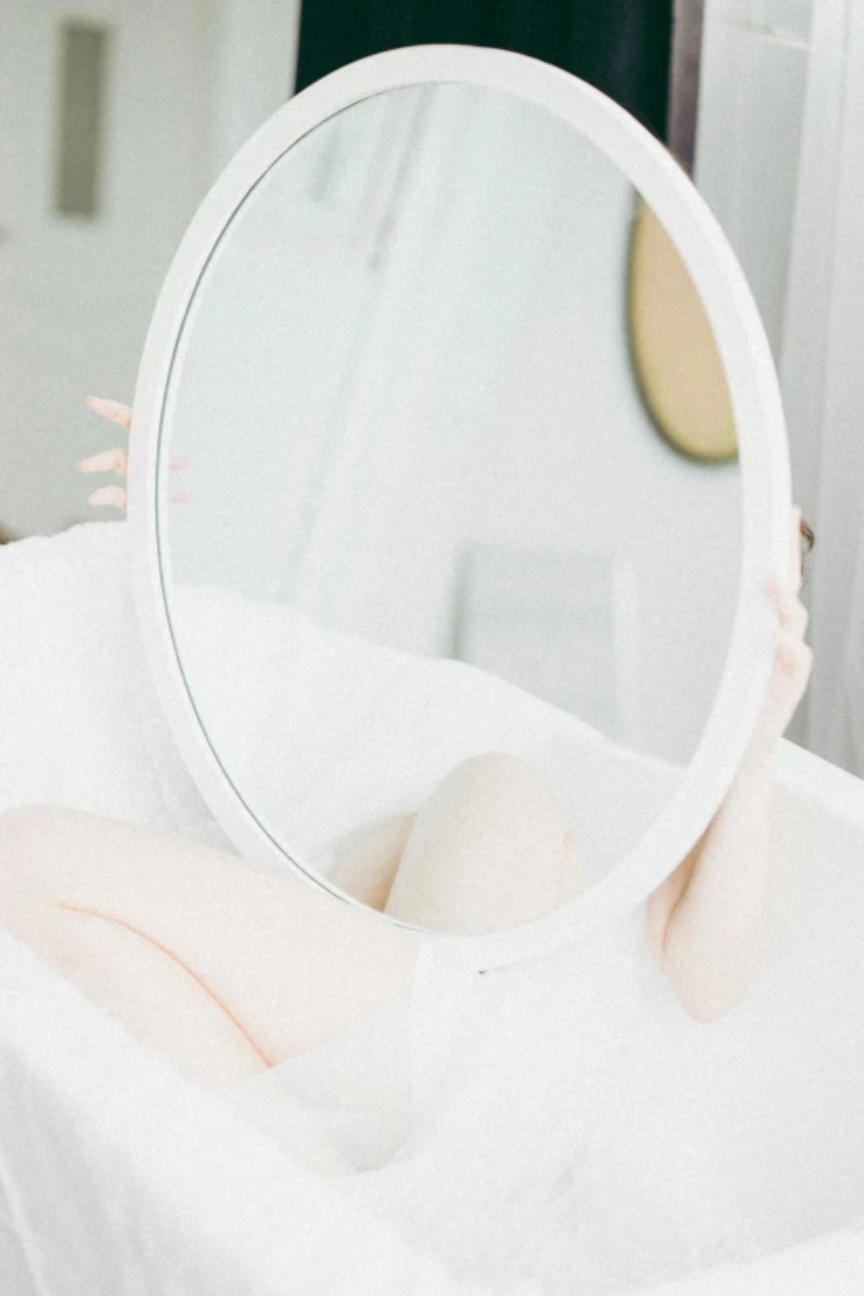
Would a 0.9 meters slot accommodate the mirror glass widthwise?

Yes.

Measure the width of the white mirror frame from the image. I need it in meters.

0.40 meters.

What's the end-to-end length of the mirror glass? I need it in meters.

0.56 meters.

